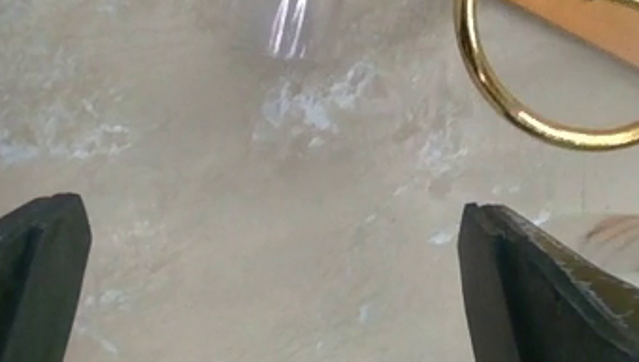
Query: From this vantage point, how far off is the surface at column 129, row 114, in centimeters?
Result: Depth: 44.4 centimeters.
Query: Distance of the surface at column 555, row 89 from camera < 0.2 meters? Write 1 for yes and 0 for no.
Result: 0
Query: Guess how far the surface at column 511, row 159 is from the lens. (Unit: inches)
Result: 18.6 inches from the camera.
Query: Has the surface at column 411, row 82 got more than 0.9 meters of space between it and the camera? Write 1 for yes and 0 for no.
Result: 0
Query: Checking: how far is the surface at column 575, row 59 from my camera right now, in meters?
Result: It's 0.473 meters away.
